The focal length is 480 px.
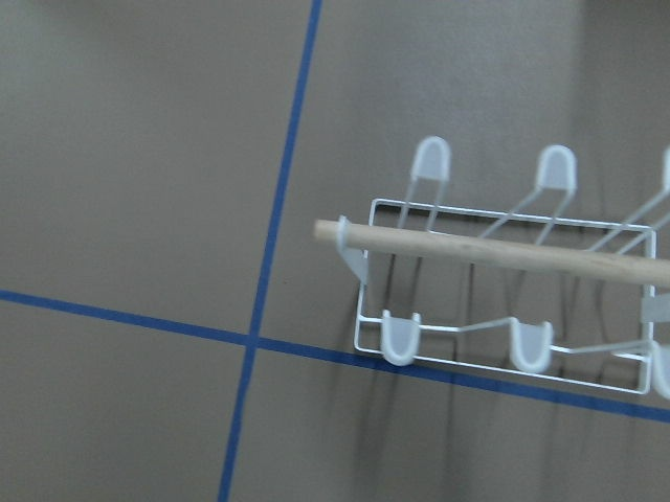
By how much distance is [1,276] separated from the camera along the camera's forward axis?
48.5 cm

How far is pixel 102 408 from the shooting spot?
44.5 centimetres

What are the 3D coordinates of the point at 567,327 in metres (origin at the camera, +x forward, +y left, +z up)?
(0.393, -0.188, -0.064)

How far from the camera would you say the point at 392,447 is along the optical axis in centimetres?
40.0

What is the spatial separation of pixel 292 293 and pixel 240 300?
0.162 feet

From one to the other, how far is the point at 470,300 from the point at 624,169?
0.171 m

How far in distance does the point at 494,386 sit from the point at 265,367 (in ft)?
0.639

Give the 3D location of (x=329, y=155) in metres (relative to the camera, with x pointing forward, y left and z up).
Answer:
(0.451, 0.007, 0.088)

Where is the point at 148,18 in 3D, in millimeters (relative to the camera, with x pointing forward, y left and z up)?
(507, 197, 243)

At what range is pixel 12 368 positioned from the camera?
0.466 m

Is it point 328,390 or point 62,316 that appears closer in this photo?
point 328,390

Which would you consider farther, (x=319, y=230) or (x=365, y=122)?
(x=365, y=122)

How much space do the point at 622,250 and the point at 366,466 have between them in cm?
27.5

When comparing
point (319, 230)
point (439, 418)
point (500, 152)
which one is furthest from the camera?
point (500, 152)

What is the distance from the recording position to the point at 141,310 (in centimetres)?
45.5

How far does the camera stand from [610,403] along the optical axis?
38.0 centimetres

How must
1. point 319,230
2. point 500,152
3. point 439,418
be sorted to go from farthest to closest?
point 500,152 → point 439,418 → point 319,230

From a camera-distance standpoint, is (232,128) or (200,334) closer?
(200,334)

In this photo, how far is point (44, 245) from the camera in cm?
48.2

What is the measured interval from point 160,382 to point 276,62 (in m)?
0.323

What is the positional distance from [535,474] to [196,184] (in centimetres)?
38.8

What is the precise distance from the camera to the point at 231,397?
42.8 cm

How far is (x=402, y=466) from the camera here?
396 mm
